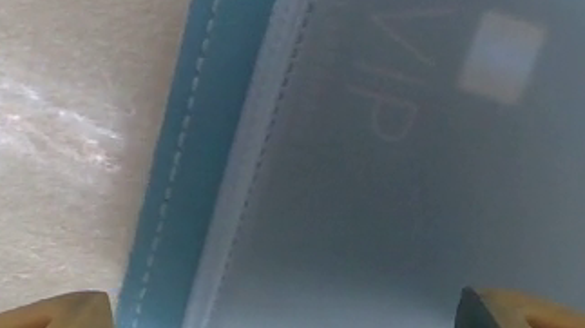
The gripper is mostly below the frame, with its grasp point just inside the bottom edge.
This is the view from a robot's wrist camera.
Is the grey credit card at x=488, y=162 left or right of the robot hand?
Right, I think.
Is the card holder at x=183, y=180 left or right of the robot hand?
Left, I think.
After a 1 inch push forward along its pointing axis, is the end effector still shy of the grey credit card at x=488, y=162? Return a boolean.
False
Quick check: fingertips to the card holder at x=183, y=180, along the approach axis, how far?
0.019 metres in the pointing direction.
